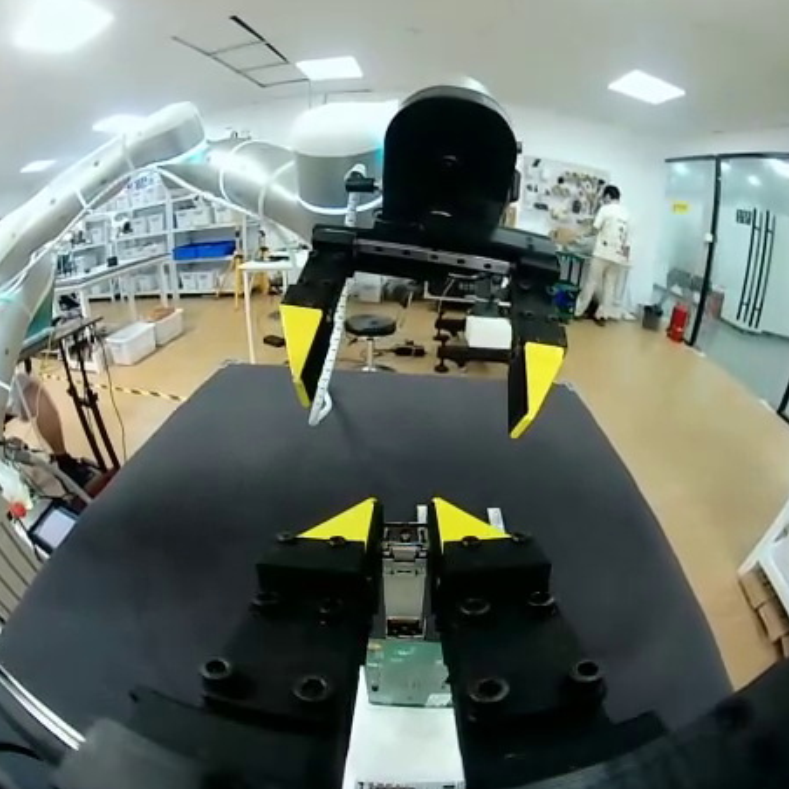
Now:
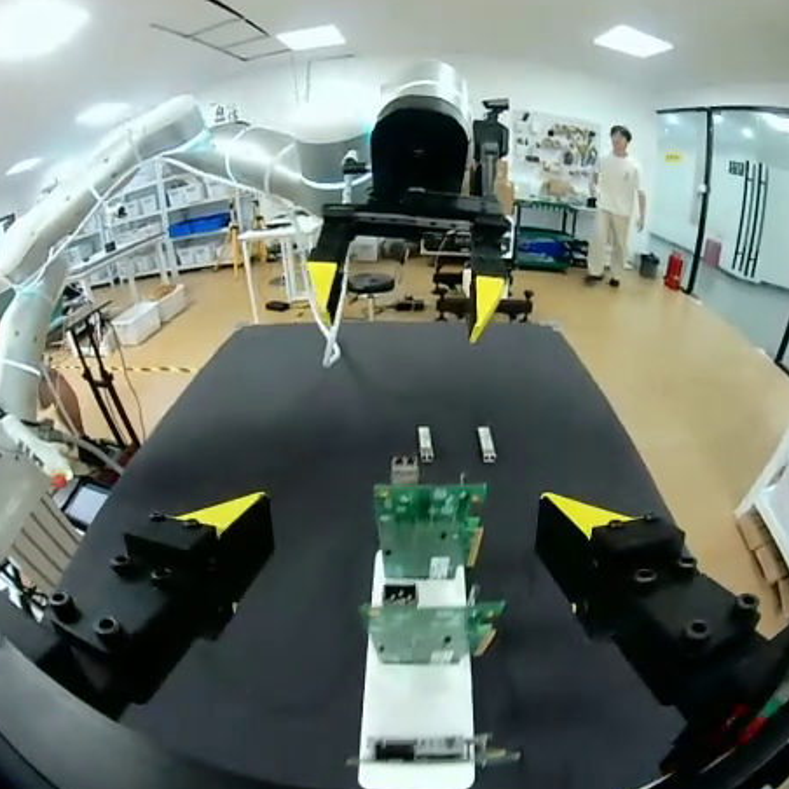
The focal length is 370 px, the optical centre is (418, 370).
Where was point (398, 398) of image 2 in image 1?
[395, 461]
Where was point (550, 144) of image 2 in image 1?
[559, 191]
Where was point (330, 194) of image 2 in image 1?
[330, 219]
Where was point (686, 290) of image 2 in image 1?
[689, 342]
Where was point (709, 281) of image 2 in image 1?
[711, 332]
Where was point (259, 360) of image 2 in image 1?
[243, 401]
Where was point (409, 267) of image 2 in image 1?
[411, 311]
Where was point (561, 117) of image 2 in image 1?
[571, 165]
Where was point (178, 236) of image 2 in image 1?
[183, 259]
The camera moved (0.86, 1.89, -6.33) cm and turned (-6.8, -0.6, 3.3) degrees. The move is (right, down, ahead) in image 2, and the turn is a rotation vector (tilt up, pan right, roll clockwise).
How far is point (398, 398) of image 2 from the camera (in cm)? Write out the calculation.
Same point in image 1: (395, 461)
Lens distortion: small
Corrected for the turn = (395, 461) rotated by (6.8, 0.6, -3.3) degrees = (403, 417)
Parallax in y = 417 - 398 = 19 px
Pixels from centre = 417 - 370 = 47 px
Depth = (focal length * move down - pixels from centre * move ahead) / parallax = (370 * 1.89 - 47 * (-6.33)) / 19 = (699.3 - (-297.51)) / 19 = 996.81 / 19 = 52.5 cm
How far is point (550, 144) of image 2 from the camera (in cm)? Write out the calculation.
Same point in image 1: (559, 191)
Lens distortion: too large to triangulate
Depth ~ 341.4 cm
